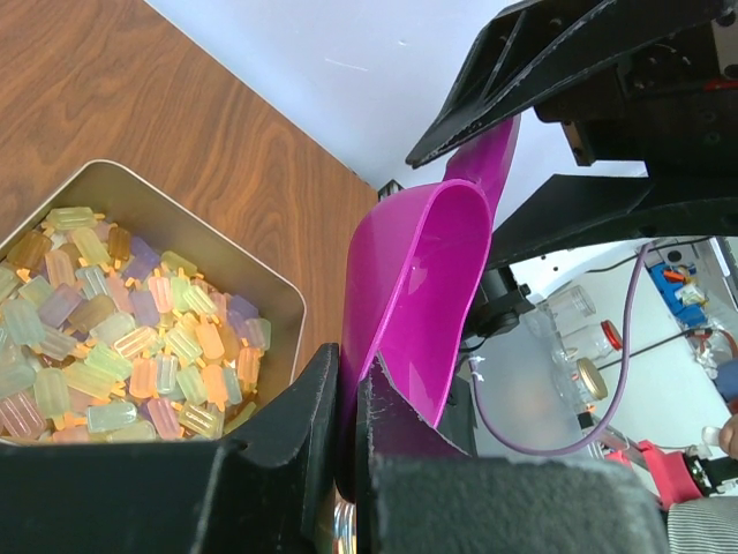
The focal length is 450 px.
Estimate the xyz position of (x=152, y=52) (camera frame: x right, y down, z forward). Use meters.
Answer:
(-0.239, -0.244, 0.475)

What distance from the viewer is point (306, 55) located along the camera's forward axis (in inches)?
24.32

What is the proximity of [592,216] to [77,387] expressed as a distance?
294mm

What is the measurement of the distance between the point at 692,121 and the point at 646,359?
8.536 ft

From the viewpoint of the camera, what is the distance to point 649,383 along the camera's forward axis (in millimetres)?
2325

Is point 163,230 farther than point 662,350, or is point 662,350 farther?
point 662,350

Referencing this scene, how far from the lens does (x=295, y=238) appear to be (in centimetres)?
50.3

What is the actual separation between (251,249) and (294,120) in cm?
32.2

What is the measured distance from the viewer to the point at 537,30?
0.191 metres

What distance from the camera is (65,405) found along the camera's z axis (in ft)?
0.815

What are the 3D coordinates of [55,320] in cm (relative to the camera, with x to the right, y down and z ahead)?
(-19.1, 2.4, 26.5)

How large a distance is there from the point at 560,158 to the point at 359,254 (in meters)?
0.688

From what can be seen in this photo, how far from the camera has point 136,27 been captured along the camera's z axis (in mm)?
476

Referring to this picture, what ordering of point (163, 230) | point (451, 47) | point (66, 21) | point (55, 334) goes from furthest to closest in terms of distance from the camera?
point (451, 47)
point (66, 21)
point (163, 230)
point (55, 334)

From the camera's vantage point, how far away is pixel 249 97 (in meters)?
0.578

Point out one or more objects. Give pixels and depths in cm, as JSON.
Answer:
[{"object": "pale translucent candies", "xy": [127, 335], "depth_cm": 29.3}, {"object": "metal tin", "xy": [202, 231], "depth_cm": 33.2}]

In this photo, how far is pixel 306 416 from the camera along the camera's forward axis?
0.287ft

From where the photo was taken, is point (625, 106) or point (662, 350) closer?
point (625, 106)
